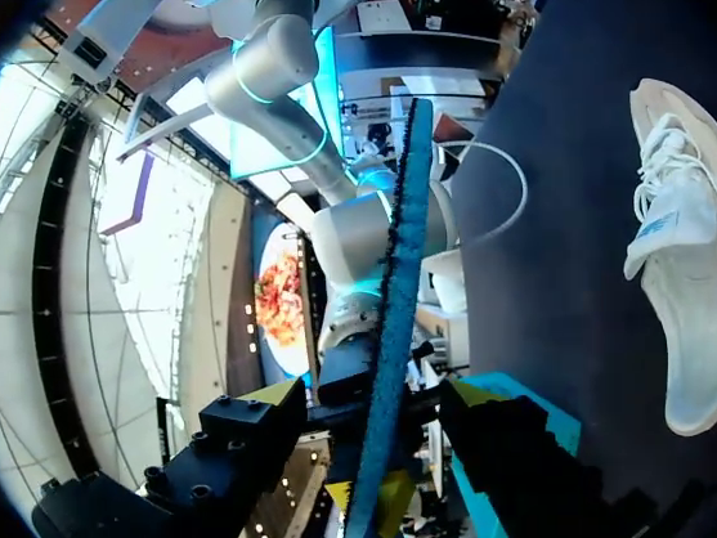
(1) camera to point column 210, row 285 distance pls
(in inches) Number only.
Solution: 205.6
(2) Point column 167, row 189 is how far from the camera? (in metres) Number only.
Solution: 3.970
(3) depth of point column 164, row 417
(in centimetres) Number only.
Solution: 370.3
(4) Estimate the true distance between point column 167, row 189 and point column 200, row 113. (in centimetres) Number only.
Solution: 327.8
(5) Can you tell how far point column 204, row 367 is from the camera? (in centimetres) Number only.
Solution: 475.6
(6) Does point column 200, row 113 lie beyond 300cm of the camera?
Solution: No
